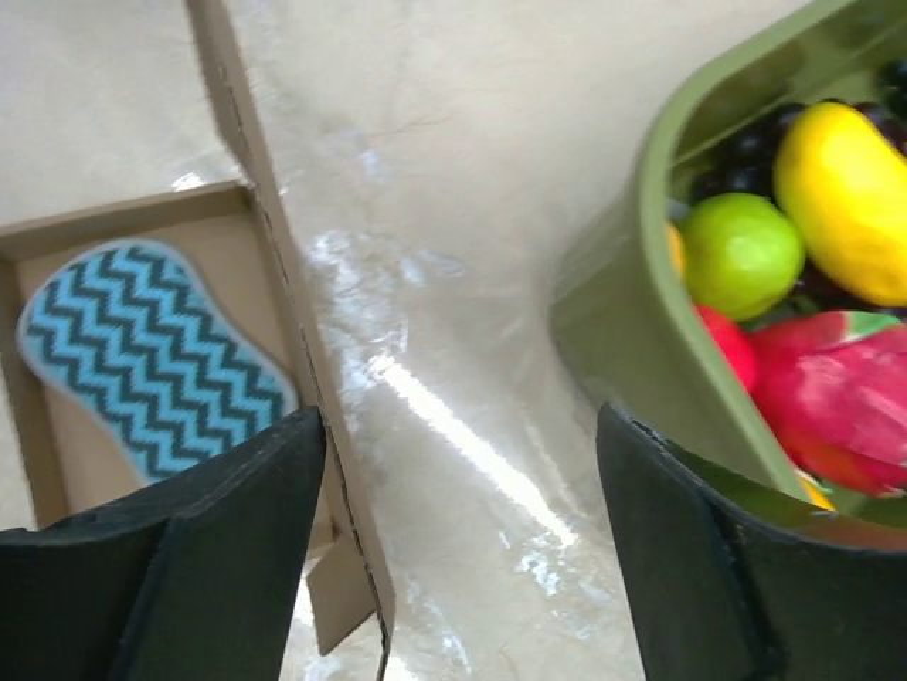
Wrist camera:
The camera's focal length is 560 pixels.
Determine how far the end effector tips are from the olive-green plastic bin at (631, 336). Measure in inches.
=> 4.4
gripper to the plain brown cardboard paper box at (228, 226): go left or go right?
=> left
Is the yellow mango at (839, 170) left or right of the robot hand?
=> right
Measured only along the gripper's pointing direction, how far away from the fingertips is the plain brown cardboard paper box at (228, 226)? Measure in inches.
=> 7.2
Quick check: fingertips to the yellow mango at (839, 170), along the approach axis, how far? Measure in inches.
=> 6.4
